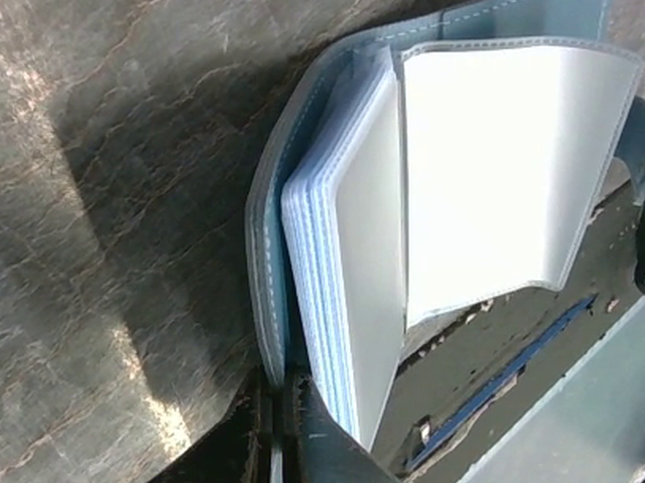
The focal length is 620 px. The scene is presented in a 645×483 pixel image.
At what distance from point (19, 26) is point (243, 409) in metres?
0.076

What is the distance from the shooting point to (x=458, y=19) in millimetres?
168

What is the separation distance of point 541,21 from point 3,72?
14.6 centimetres

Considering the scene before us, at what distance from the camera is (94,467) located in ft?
0.495

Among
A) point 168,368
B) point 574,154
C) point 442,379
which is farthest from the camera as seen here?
point 442,379

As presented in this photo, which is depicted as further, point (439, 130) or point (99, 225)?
point (439, 130)

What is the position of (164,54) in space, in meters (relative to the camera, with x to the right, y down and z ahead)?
(-0.031, -0.037, 0.124)

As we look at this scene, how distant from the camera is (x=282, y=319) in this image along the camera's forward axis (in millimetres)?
120

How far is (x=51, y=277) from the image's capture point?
0.407 ft

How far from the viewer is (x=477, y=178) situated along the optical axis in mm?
174

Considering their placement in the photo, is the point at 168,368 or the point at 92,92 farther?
the point at 168,368

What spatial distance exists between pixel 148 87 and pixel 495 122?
0.294 feet

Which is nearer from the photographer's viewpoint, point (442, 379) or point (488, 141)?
point (488, 141)

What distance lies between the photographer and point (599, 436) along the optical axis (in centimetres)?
51.9

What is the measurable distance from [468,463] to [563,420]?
5.20 inches

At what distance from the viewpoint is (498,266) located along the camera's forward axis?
198 millimetres

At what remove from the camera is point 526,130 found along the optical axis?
0.171 metres

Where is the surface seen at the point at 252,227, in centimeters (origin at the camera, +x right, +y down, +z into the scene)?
(-1.2, -0.2, 11.0)

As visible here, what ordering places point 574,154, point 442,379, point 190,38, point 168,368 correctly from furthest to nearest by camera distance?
point 442,379
point 574,154
point 168,368
point 190,38

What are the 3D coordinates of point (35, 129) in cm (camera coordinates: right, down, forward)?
(-5.2, -2.0, 11.2)

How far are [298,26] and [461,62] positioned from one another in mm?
41

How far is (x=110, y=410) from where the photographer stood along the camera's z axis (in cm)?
14.7

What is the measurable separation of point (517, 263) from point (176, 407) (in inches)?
4.48
